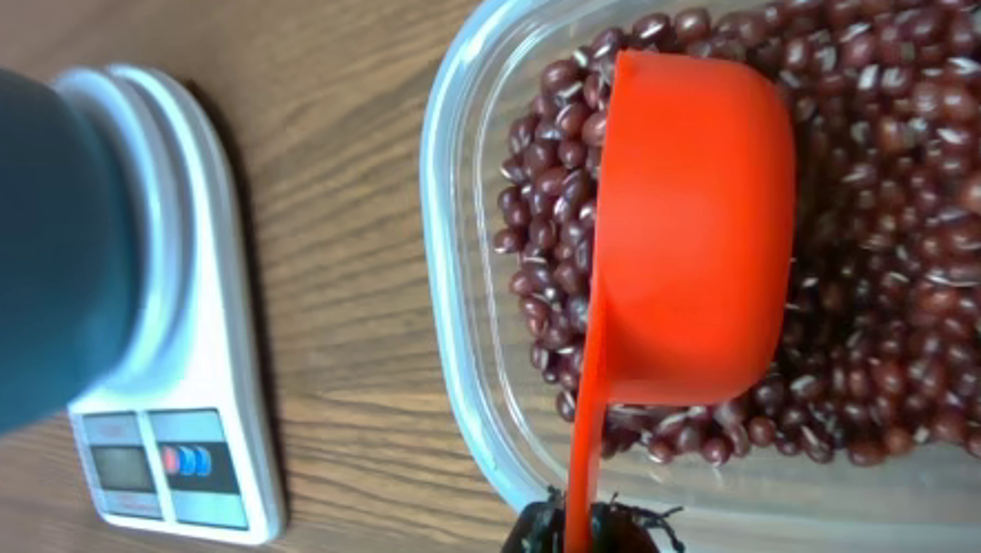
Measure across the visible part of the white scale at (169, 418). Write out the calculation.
Physical size: about 21.3 cm
Opposite edges: (117, 67), (188, 533)
Size in the image = sqrt((188 - 117)^2 + (533 - 67)^2) = 471 px
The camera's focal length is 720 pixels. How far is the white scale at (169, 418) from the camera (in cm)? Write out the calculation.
Depth = focal length * physical size / size in the image = 720 * 21.3 / 471 = 32.6 cm
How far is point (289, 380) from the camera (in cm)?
30.9
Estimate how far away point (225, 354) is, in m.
0.298
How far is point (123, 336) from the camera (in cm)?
29.5
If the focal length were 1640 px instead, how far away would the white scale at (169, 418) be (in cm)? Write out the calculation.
Depth = focal length * physical size / size in the image = 1640 * 21.3 / 471 = 74.2 cm
